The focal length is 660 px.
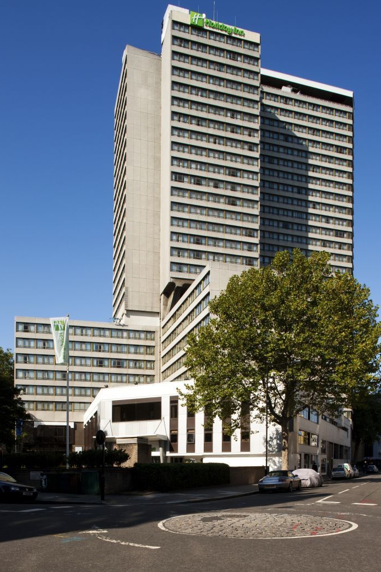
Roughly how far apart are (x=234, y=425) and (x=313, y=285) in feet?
43.3

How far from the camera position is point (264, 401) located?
5286 centimetres

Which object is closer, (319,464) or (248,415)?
(248,415)

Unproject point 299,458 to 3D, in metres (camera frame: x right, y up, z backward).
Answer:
(11.36, -17.98, -69.26)

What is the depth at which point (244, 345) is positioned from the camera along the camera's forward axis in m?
51.6

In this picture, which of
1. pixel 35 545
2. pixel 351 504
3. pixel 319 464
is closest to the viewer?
pixel 35 545

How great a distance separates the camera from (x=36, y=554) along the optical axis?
1293 cm

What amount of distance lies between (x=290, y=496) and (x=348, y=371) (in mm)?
20103

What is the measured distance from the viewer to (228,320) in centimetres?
5386

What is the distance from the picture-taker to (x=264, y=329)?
51.4m

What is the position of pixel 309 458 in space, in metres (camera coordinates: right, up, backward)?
(13.85, -20.09, -77.42)

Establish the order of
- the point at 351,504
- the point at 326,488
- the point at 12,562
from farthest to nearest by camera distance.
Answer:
the point at 326,488
the point at 351,504
the point at 12,562

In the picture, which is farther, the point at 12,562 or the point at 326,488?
the point at 326,488

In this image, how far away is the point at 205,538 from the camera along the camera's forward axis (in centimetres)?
1513

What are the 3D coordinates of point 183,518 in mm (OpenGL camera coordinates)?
(-205, -6928, -19777)

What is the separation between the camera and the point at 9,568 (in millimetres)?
11435

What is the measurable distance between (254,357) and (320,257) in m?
10.7

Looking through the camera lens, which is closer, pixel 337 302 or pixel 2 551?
pixel 2 551

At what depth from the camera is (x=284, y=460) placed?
51795 mm

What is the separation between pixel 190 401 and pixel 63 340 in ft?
39.9

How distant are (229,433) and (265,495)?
1931 centimetres

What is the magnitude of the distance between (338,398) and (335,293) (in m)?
8.43

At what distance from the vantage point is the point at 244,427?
2264 inches
